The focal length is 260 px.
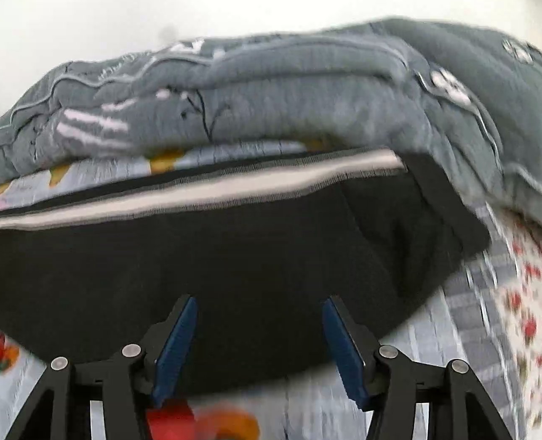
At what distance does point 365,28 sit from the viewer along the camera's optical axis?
1.351 feet

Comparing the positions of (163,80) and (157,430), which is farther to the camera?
(163,80)

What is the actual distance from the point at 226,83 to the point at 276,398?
340 millimetres

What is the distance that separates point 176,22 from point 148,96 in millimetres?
327

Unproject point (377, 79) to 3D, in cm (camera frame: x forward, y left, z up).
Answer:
(27.6, -13.6, 18.0)

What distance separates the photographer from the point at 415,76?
30.7 cm

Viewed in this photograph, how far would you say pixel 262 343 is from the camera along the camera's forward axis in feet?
0.531

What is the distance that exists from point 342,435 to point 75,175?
1.687 ft

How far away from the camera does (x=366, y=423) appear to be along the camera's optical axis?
4.65 inches

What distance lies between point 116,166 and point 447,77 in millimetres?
557

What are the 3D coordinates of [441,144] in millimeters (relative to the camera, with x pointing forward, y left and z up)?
(293, -237, 106)

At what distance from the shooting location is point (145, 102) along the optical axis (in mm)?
315

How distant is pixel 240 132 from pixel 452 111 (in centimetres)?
30.8

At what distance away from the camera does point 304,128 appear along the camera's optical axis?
0.329m

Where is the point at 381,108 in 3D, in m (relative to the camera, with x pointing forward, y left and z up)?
(0.292, -0.143, 0.144)

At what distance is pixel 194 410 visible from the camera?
131 mm

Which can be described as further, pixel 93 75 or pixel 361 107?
pixel 93 75

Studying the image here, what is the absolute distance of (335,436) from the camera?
0.114m

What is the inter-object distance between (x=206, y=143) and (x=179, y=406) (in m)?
0.325

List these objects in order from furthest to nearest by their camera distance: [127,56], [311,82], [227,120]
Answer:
[127,56] → [227,120] → [311,82]

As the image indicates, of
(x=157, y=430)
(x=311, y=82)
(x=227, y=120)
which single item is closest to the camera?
(x=157, y=430)

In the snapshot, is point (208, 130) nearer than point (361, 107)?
No

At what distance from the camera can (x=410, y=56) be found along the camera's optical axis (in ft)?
1.008
